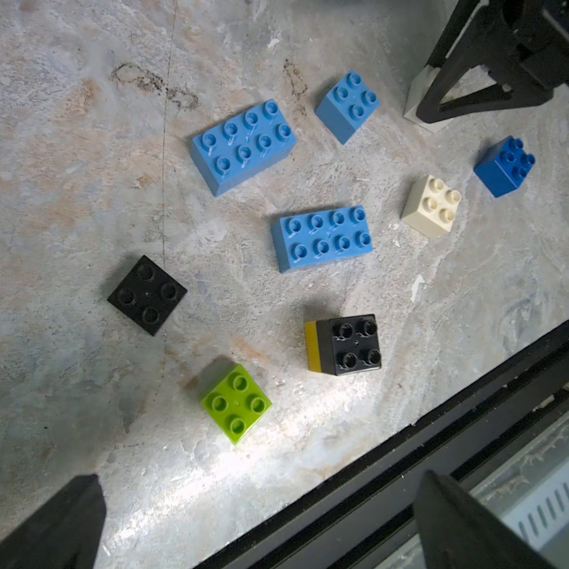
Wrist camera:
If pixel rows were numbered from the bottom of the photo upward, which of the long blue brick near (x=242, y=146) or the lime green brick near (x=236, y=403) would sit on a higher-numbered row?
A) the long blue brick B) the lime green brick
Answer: A
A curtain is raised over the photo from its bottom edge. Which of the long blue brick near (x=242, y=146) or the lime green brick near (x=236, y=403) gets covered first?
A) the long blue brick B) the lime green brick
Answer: B
